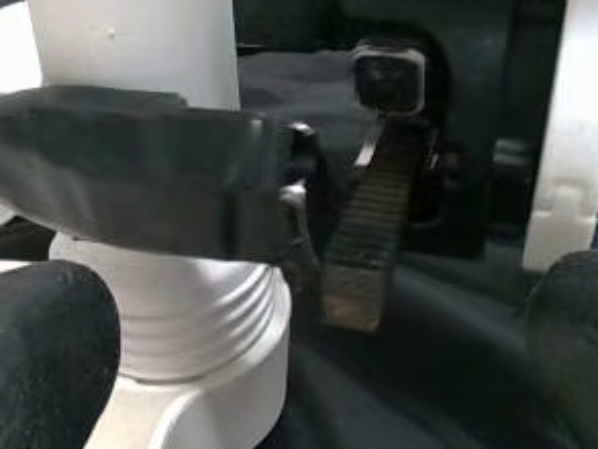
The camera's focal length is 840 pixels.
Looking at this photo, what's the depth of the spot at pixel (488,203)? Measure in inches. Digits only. 5.3
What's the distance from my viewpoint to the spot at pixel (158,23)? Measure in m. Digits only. 0.127
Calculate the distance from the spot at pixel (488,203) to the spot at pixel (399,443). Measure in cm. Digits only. 8.9
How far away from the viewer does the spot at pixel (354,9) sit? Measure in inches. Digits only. 5.1
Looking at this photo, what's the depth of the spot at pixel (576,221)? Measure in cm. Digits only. 12.6
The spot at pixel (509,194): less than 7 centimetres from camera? No
